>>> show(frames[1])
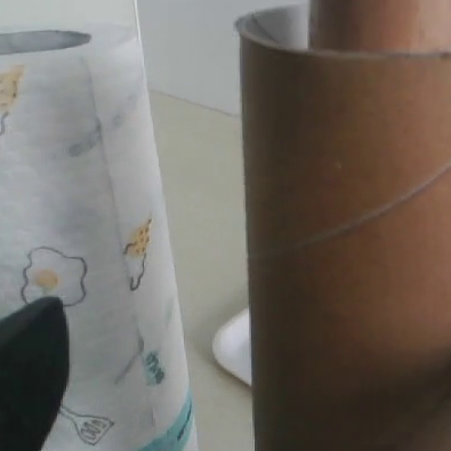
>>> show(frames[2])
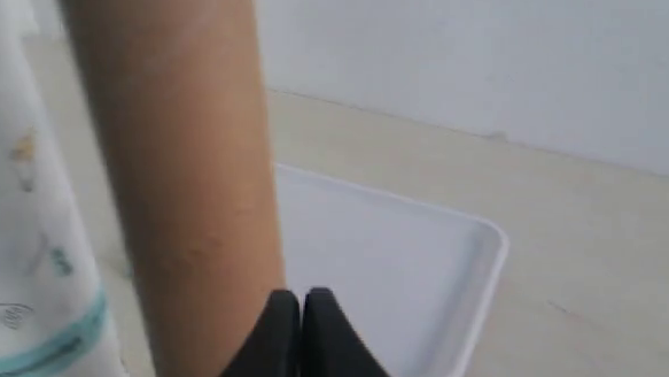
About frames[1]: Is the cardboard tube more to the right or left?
right
